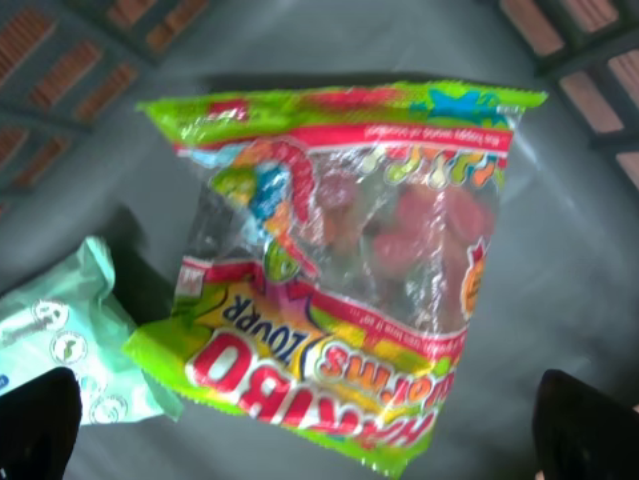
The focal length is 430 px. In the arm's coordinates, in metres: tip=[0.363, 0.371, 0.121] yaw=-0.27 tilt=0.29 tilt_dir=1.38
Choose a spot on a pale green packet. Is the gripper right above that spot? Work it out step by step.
Pale green packet: at (57, 324)
Where the gripper would land: (304, 283)
Offset right in the image ≈ -0.095 m
Offset up in the image ≈ -0.012 m
Image right, in the arm's axes = (cos(yaw), sin(yaw)) = (cos(-0.27), sin(-0.27)) = (0.964, -0.267)
Image up, in the arm's axes = (-sin(yaw), cos(yaw)) = (0.267, 0.964)
Move = offset right × image right + offset up × image up = -0.095 × (0.964, -0.267) + (-0.012) × (0.267, 0.964) = (-0.095, 0.014) m
New position = tip + move = (0.363, 0.371) + (-0.095, 0.014) = (0.268, 0.385) m
Distance to move = √((-0.095)² + 0.014²) = 0.096 m
Lined up (within 0.02 m)? 0.096 ≥ 0.02, so no
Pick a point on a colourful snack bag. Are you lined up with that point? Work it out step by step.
Colourful snack bag: at (381, 194)
Where the gripper would land: (304, 283)
Offset right in the image ≈ 0.027 m
Offset up in the image ≈ 0.041 m
Image right, in the arm's axes = (cos(yaw), sin(yaw)) = (cos(-0.27), sin(-0.27)) = (0.964, -0.267)
Image up, in the arm's axes = (-sin(yaw), cos(yaw)) = (0.267, 0.964)
Move = offset right × image right + offset up × image up = 0.027 × (0.964, -0.267) + 0.041 × (0.267, 0.964) = (0.037, 0.032) m
New position = tip + move = (0.363, 0.371) + (0.037, 0.032) = (0.400, 0.403) m
Distance to move = √(0.037² + 0.032²) = 0.049 m
Lined up (within 0.02 m)? 0.049 ≥ 0.02, so no
